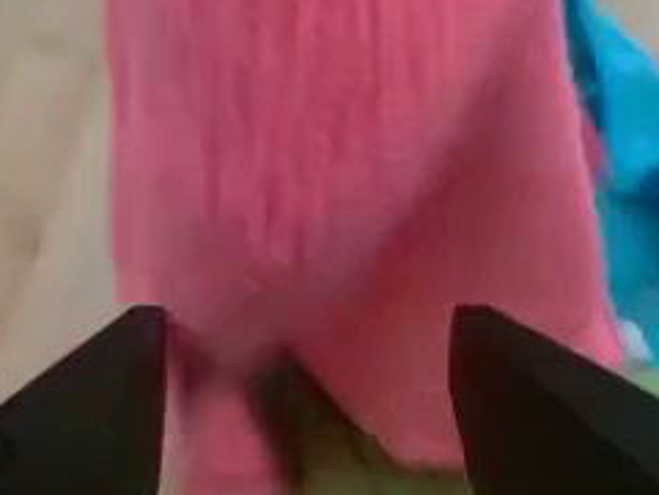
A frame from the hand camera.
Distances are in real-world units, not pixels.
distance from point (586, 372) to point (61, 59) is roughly 375 millimetres
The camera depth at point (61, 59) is 415 millimetres.
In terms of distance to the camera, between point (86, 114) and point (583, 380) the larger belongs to point (86, 114).
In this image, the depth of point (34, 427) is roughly 71 millimetres.
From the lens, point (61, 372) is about 82 millimetres away.
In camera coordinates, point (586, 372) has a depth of 89 millimetres.
